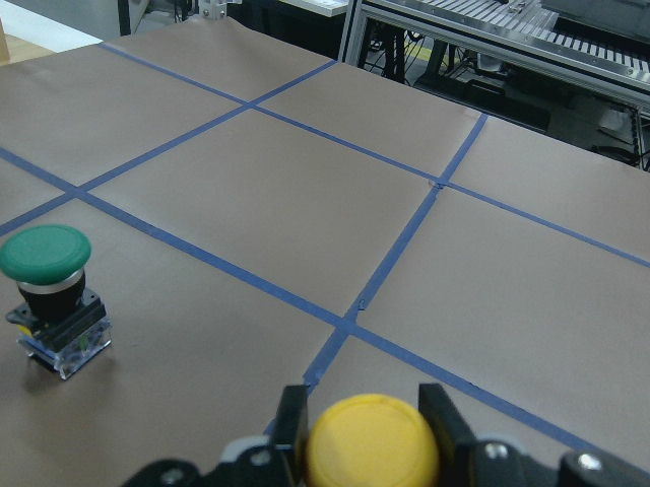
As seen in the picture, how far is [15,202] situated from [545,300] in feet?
1.372

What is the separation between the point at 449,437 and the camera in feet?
0.415

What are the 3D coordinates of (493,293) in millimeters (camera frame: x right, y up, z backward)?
(131, -40, -373)

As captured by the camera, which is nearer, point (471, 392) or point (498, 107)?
point (471, 392)

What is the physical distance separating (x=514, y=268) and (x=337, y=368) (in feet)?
0.645

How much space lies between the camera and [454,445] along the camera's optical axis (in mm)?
122

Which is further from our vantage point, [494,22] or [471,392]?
[494,22]

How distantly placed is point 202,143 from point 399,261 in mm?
232

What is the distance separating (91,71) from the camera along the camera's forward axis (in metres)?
0.549

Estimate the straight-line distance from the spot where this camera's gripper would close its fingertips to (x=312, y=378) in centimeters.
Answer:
12.7

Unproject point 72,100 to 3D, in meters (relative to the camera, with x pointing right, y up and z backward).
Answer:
(-0.264, 0.148, -0.489)

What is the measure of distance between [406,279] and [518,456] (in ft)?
0.850

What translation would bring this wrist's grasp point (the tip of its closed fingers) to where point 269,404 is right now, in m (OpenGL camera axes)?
(-0.044, -0.033, -0.105)

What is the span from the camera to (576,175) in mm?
566

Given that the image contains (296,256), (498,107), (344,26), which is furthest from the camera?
(498,107)

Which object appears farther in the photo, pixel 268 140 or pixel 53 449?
pixel 268 140

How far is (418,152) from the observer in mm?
538

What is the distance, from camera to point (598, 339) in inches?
13.91

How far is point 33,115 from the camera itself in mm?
455

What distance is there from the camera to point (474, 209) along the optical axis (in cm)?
46.6

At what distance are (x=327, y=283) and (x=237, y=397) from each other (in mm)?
113

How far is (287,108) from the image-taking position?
566mm

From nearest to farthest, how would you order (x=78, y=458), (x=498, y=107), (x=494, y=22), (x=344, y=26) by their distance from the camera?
(x=78, y=458) < (x=494, y=22) < (x=344, y=26) < (x=498, y=107)

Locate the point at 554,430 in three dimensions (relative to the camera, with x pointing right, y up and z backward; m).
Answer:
(0.137, -0.113, -0.285)

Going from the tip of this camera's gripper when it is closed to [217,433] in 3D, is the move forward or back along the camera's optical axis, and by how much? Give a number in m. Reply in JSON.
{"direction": "forward", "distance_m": 0.087}

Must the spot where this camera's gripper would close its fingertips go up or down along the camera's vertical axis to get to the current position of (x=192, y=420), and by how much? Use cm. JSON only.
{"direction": "down", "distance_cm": 3.6}

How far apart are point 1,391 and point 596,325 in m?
0.398
